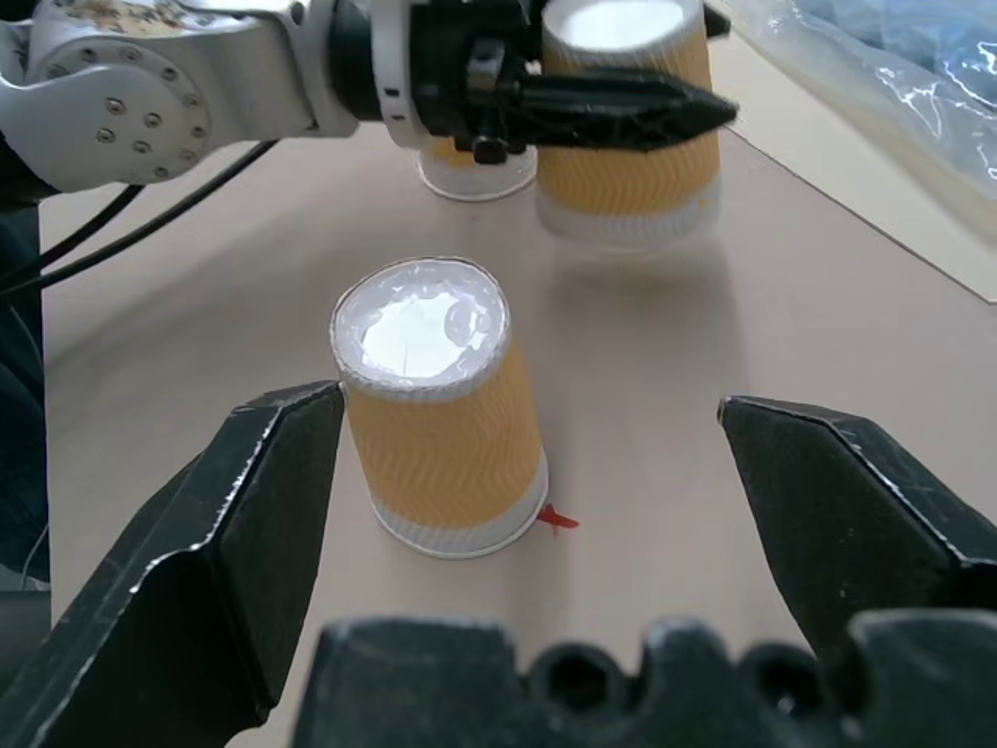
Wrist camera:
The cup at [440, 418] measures 0.057m across.
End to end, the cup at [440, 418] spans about 0.104m.
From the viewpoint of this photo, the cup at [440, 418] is 0.175m away.
